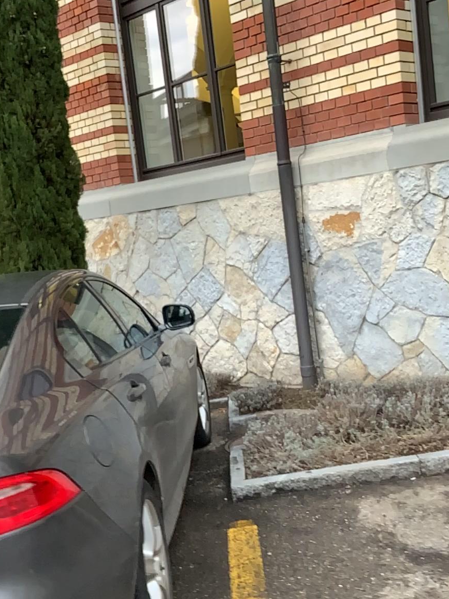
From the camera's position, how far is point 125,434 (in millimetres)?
2722

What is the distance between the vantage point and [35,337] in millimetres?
2822

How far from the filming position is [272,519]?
4045 mm

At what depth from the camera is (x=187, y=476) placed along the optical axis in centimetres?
478

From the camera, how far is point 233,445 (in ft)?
15.7

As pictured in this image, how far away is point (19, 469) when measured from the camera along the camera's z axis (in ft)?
7.68

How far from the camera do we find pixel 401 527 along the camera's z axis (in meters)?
3.68

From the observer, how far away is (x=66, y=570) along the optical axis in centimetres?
219

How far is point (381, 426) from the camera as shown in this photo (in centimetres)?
478

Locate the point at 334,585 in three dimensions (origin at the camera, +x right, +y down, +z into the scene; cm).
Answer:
(43, 111, 320)
